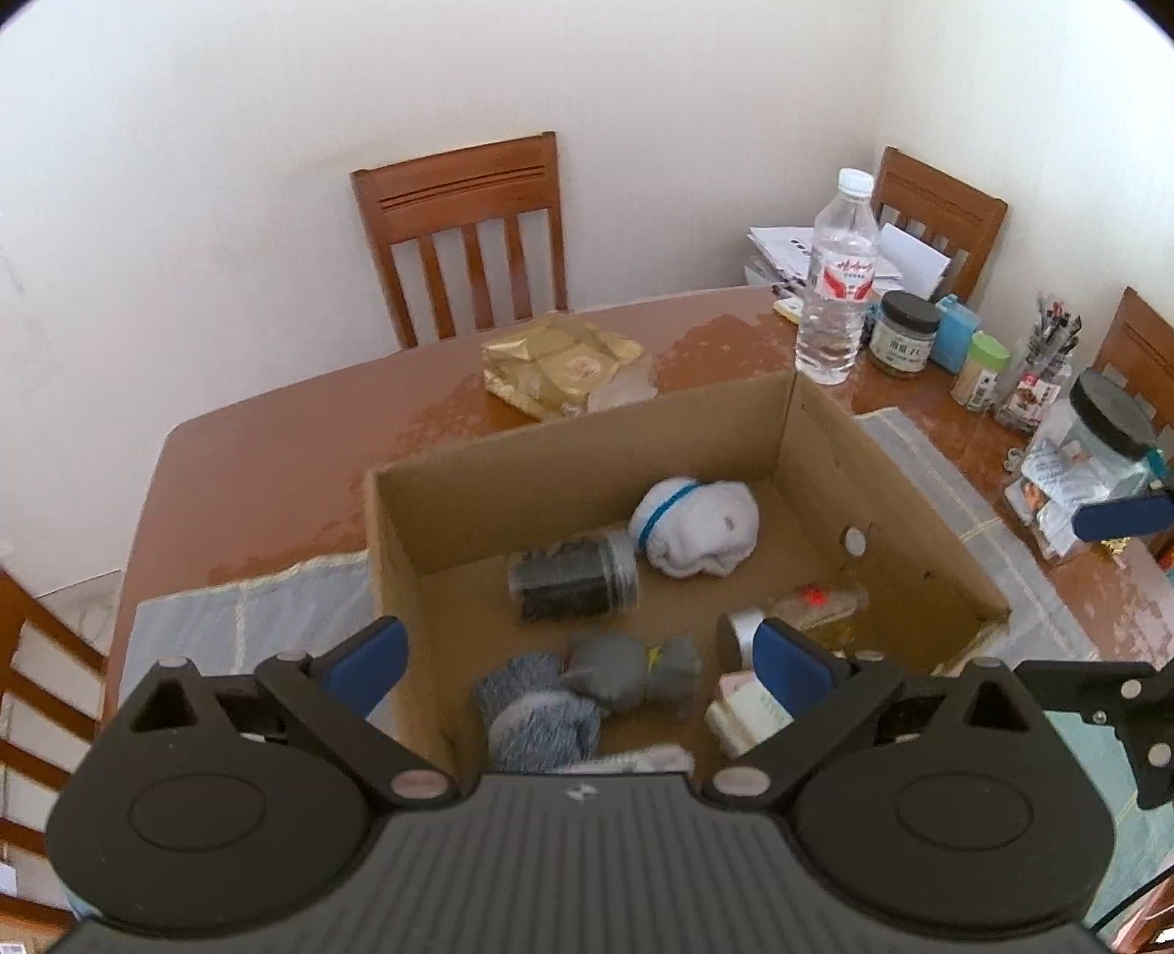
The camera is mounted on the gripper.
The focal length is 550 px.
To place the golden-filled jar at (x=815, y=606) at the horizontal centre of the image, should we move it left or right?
Left.
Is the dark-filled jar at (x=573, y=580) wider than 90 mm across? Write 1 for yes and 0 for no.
0
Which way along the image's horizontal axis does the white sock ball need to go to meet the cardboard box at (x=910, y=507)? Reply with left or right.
Right.
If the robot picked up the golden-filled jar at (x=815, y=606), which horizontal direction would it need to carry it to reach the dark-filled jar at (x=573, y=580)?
Left.
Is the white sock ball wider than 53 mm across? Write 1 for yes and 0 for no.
1
